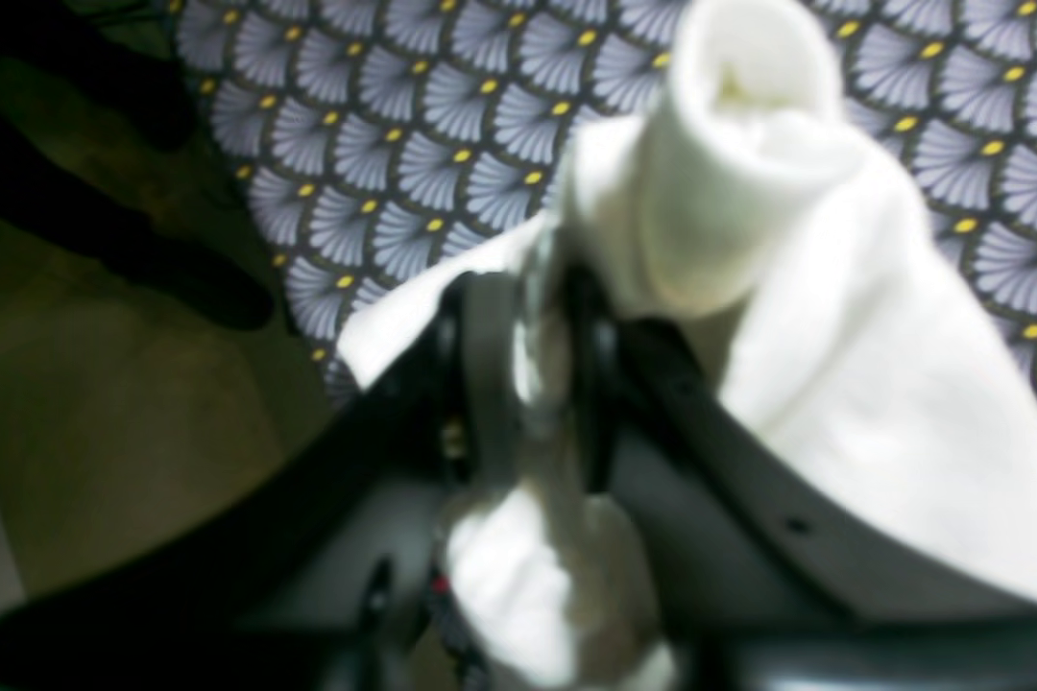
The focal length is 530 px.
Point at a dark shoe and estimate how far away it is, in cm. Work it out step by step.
Pixel: (181, 270)
Edge pixels: (181, 301), (207, 248)
Apparent size = sqrt((207 - 181)**2 + (301 - 248)**2) = 59 px
Real size ~ 10.8 cm
Depth = focal length * real size / apparent size = 530 * 10.8 / 59 = 97.0 cm
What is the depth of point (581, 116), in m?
0.186
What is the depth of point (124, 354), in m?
1.038
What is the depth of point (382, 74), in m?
0.193
